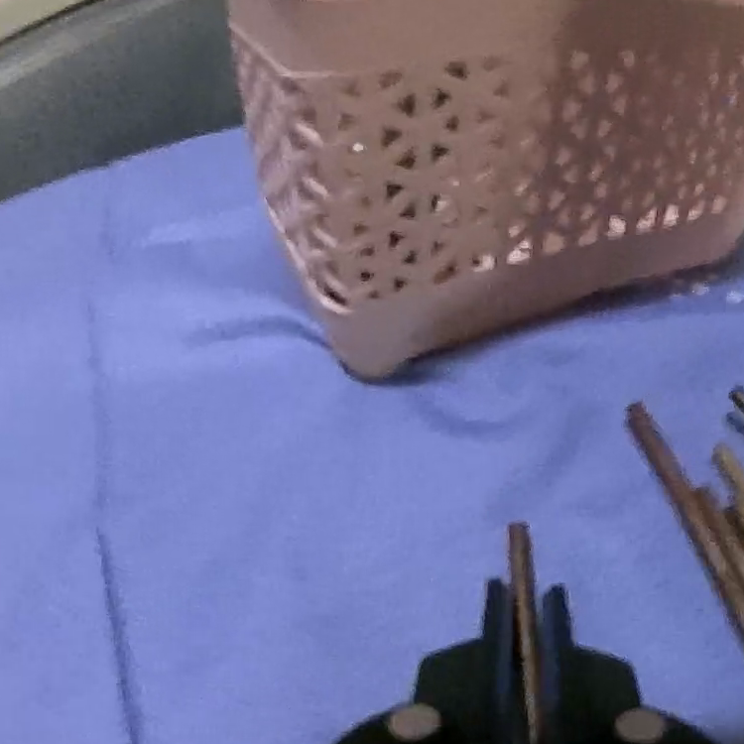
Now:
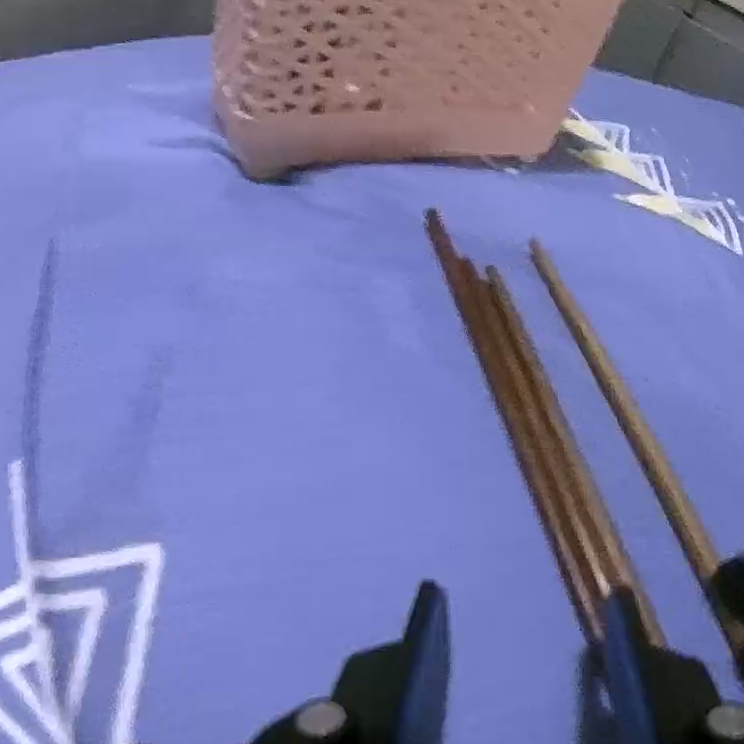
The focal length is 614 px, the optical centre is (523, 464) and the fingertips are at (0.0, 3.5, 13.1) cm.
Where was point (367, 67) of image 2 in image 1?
[503, 200]
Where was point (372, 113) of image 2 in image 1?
[518, 263]
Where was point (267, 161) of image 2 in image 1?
[380, 356]
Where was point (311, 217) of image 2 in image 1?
[469, 448]
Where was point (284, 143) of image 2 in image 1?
[400, 331]
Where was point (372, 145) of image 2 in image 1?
[524, 305]
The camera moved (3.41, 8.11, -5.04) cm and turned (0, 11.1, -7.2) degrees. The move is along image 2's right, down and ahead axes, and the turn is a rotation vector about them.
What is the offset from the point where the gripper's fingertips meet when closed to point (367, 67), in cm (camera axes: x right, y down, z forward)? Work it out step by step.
Match in image 1: (503, 200)
Lens distortion: too large to triangulate
Depth ≈ 18.5 cm
Right of the camera ≈ -5.7 cm
Down from the camera ≈ -14.5 cm
Offset = (right, down, depth) - fingertips = (-5.7, -14.5, 18.5) - (0.0, 3.5, 13.1) = (-5.7, -18.0, 5.4) cm
Between the fingers? no
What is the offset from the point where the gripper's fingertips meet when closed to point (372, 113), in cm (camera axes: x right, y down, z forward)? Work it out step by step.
Match in image 1: (518, 263)
Lens distortion: too large to triangulate
Depth ≈ 20.5 cm
Right of the camera ≈ -5.8 cm
Down from the camera ≈ -13.6 cm
Offset = (right, down, depth) - fingertips = (-5.8, -13.6, 20.5) - (0.0, 3.5, 13.1) = (-5.8, -17.1, 7.4) cm
Between the fingers? no
